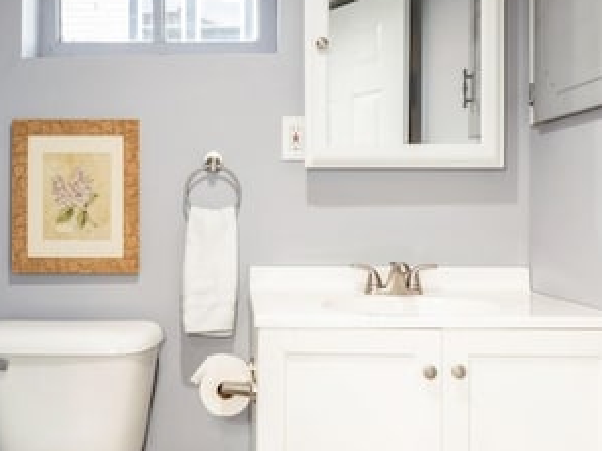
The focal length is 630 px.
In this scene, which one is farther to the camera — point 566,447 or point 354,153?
point 354,153

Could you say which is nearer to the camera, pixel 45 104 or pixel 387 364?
pixel 387 364

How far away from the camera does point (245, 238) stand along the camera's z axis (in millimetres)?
1859

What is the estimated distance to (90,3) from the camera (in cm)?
195

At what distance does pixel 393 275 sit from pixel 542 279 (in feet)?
1.33

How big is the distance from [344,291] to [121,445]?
29.8 inches

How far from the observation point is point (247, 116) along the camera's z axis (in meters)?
1.85

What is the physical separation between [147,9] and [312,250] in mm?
932

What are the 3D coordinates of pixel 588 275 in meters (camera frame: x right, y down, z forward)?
(0.67, 0.12, 1.63)

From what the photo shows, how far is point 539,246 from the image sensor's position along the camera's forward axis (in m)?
1.88

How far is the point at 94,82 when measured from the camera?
179 cm

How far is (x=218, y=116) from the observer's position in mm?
1842

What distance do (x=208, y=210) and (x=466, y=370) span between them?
0.81 m

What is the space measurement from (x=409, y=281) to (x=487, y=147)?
1.44 feet

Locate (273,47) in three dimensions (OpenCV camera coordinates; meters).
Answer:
(-0.09, -0.56, 1.98)

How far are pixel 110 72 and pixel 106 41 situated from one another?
0.21m

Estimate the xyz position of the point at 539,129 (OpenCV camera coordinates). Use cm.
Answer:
(65, -27, 187)

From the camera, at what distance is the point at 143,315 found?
1.84m

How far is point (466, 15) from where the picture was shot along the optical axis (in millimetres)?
1869

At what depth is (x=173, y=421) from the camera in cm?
186

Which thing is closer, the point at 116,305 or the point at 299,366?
the point at 299,366
